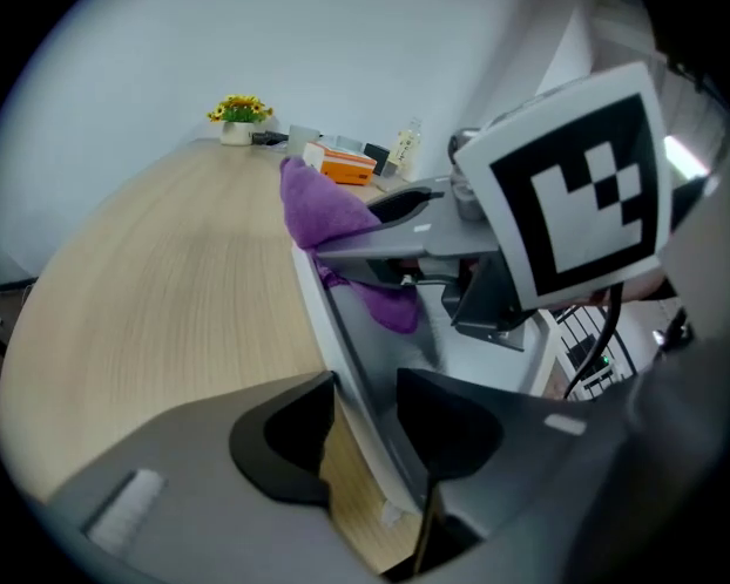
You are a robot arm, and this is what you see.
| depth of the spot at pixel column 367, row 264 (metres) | 0.117 |
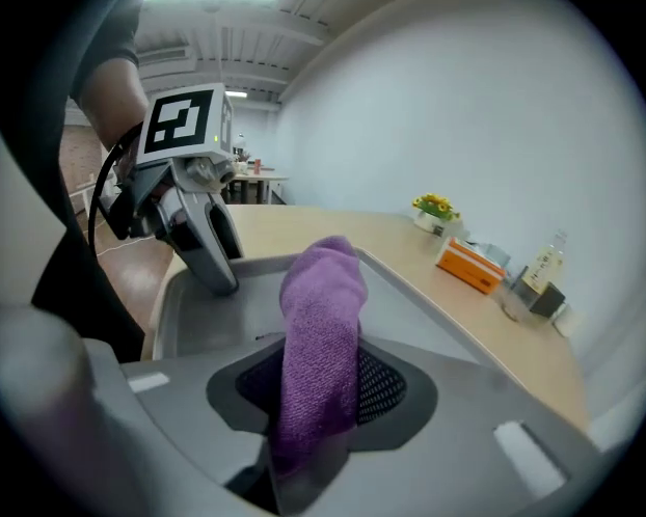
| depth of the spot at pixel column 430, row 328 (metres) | 0.154 |
